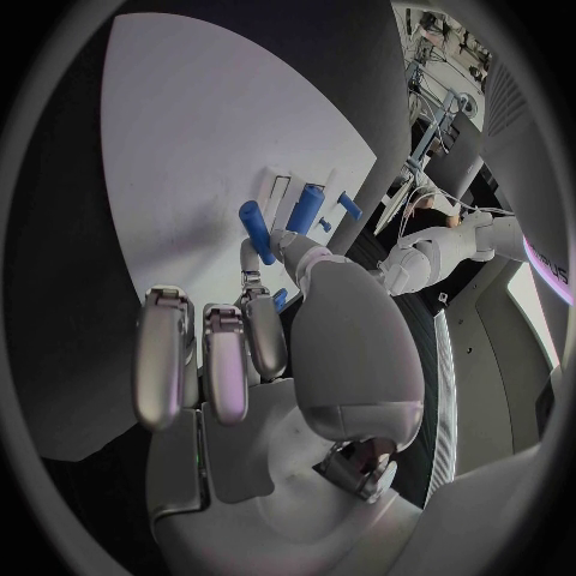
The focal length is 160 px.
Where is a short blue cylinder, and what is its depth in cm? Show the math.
Position in the image: (311, 201)
Edges: (295, 204), (316, 214)
Span in pixels = √((316 - 295)² + (214 - 204)²) = 23 px
Real span ≈ 2.4 cm
Distance = focal length × real span / span in pixels = 160 × 2.4 / 23 = 16.7 cm
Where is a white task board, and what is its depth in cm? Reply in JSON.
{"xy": [162, 177], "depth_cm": 7.0}
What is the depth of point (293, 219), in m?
0.171
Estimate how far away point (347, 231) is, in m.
0.491
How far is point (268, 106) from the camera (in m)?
0.086
